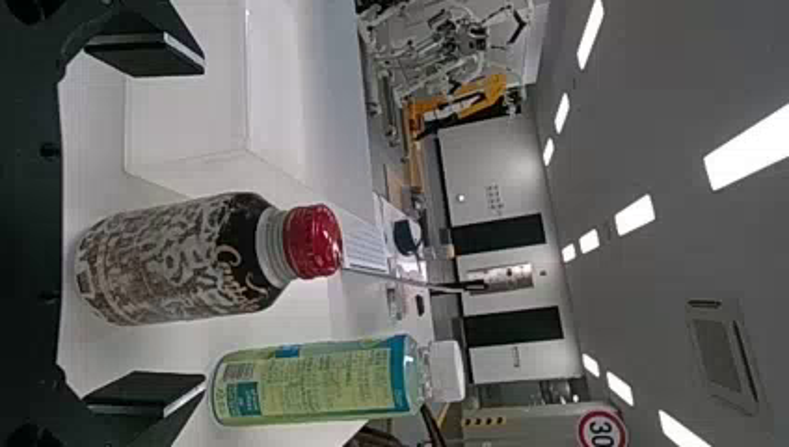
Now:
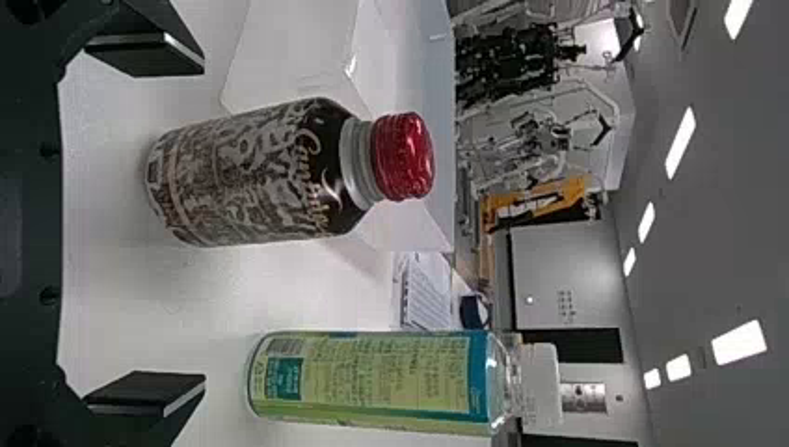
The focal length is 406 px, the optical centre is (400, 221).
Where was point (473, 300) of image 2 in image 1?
[406, 224]
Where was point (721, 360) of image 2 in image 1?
[621, 231]
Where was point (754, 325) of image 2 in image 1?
[646, 198]
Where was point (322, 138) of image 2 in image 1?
[241, 249]
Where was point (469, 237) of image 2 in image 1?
[398, 147]
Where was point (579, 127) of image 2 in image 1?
[496, 21]
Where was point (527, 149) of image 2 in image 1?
[446, 52]
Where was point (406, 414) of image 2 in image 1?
[348, 413]
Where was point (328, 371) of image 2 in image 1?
[280, 390]
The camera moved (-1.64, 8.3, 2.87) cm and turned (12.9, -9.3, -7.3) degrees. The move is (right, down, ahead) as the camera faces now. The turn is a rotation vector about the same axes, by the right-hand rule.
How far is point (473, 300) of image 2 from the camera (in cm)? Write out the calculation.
In image 1: (406, 224)
Lens distortion: small
Corrected for the turn = (406, 224) rotated by (-12.9, 9.3, 7.3) degrees = (467, 323)
Shift in y = 323 - 300 = 23 px
Pixels from centre = 323 - 221 = 102 px
Depth = (focal length * move down - pixels from centre * move ahead) / shift = (406 * 8.3 - 102 * 2.87) / 23 = (3369.8 - 292.74) / 23 = 3077.06 / 23 = 133.8 cm
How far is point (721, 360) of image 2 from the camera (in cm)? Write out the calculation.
In image 1: (621, 231)
Lens distortion: small
Corrected for the turn = (621, 231) rotated by (-12.9, 9.3, 7.3) degrees = (718, 369)
Shift in y = 369 - 360 = 9 px, too small to triangulate
Depth by eye ≈ 418.1 cm
